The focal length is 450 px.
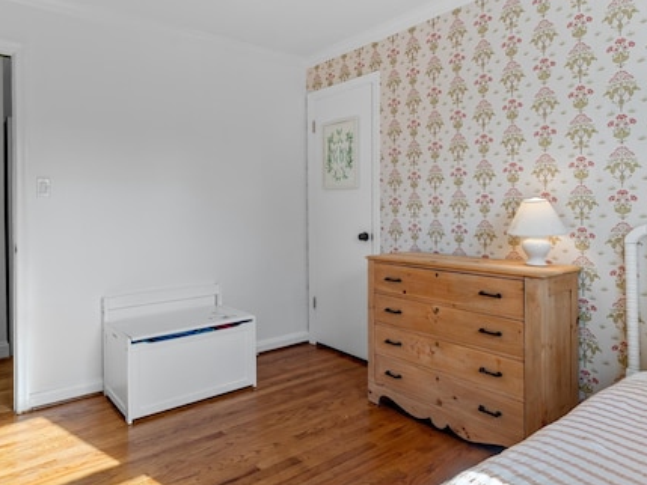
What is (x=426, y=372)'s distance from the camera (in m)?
2.54

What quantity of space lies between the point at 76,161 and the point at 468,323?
2.41 metres

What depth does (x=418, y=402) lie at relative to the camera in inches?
101

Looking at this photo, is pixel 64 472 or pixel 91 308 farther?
pixel 91 308

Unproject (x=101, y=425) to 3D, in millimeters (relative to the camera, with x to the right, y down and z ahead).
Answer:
(-1217, 1002, 2346)

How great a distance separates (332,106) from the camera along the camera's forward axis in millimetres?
3584

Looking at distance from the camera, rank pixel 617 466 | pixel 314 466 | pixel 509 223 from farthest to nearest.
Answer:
1. pixel 509 223
2. pixel 314 466
3. pixel 617 466

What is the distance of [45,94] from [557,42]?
9.28 ft

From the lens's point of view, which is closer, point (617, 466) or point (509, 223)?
point (617, 466)

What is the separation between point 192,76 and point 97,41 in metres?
0.67

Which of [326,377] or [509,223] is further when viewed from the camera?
[326,377]

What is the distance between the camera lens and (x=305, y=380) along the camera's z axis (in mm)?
3089

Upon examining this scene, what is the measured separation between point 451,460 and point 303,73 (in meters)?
3.02

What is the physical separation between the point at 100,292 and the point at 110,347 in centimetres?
35

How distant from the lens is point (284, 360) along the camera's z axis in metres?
3.46

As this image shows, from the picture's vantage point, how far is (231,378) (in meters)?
2.85

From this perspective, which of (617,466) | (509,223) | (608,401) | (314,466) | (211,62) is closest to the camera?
(617,466)

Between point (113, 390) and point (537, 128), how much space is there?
283cm

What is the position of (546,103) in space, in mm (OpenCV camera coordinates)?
(1139, -732, 2473)

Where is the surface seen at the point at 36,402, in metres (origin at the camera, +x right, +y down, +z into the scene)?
(-1.70, 0.95, 2.48)

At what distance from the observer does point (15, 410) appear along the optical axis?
2412mm

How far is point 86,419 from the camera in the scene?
7.87 ft

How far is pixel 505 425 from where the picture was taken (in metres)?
2.23
